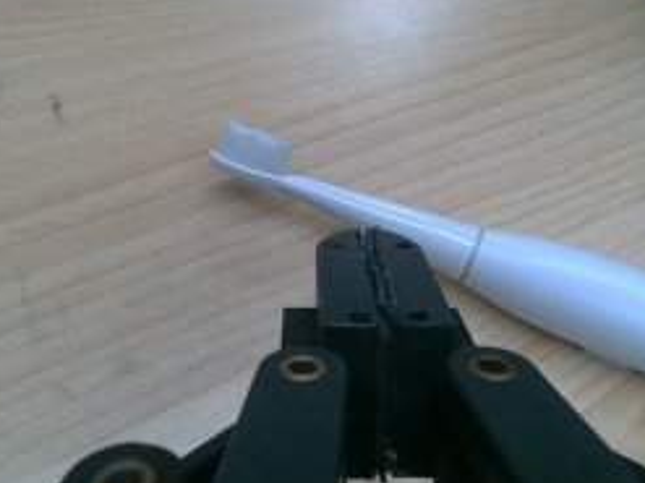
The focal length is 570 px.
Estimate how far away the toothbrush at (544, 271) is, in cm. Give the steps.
Physical span ~ 2.1 cm
Edges: (526, 319), (555, 243)
Span in pixels = sqrt((555 - 526)**2 + (319 - 243)**2) = 81 px
Distance from the camera = focal length * physical span / span in pixels = 570 * 2.1 / 81 = 14.8 cm
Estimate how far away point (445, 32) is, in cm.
22.6
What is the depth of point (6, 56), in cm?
21.1
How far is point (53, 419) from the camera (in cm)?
14.0
